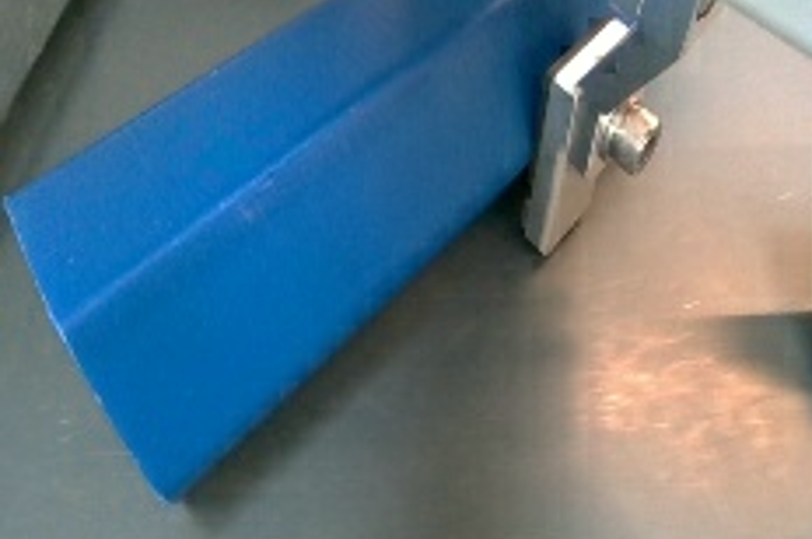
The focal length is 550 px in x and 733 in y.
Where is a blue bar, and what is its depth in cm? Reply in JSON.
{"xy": [208, 257], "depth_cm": 9.4}
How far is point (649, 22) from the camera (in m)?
0.117
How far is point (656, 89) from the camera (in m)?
0.172
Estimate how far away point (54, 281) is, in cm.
8.6
